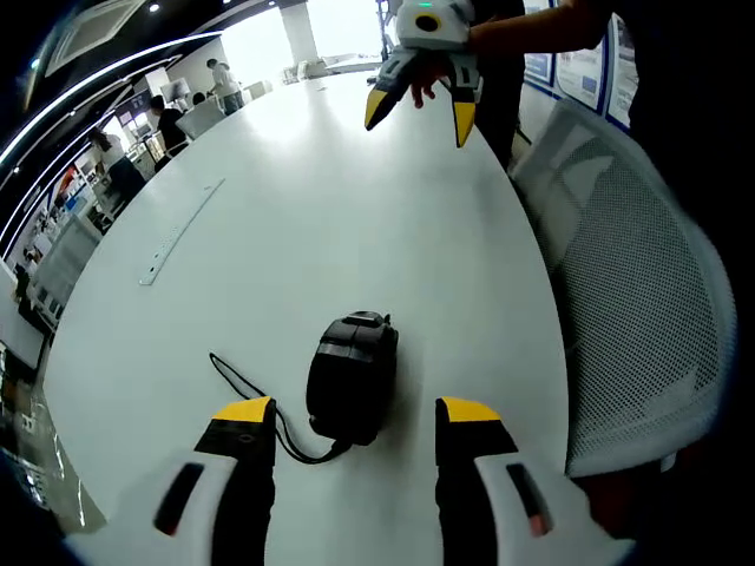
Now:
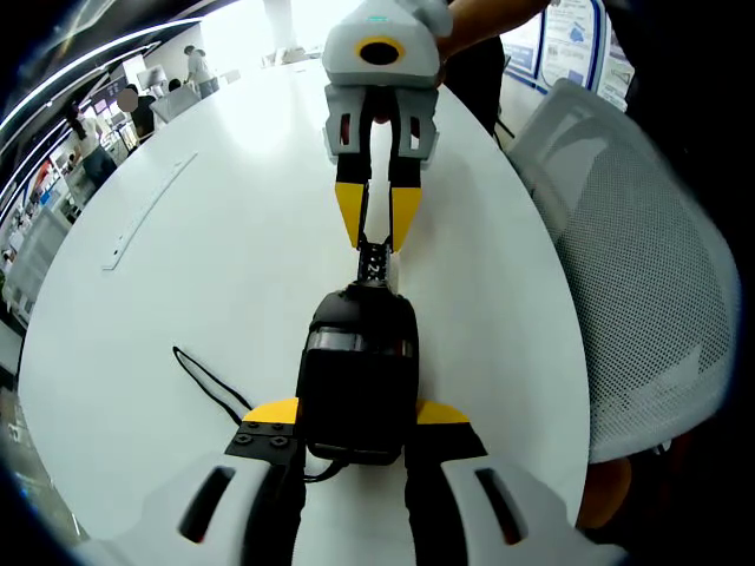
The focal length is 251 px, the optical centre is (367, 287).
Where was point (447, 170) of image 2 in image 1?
[453, 196]
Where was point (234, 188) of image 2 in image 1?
[261, 214]
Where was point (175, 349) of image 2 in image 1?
[211, 355]
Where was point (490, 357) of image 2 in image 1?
[471, 372]
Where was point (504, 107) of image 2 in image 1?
[523, 116]
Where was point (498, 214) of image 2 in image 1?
[496, 238]
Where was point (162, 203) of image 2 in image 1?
[195, 223]
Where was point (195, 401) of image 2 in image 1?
[226, 396]
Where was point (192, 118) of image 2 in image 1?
[219, 135]
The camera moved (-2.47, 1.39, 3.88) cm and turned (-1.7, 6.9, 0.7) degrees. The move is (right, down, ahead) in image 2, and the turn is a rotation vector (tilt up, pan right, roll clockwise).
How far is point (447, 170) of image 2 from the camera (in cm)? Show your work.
Same point in image 1: (453, 196)
Lens distortion: too large to triangulate
Depth ≈ 28.5 cm
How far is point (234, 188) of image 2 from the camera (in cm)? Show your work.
Same point in image 1: (261, 214)
Lens distortion: too large to triangulate
Depth ≈ 28.4 cm
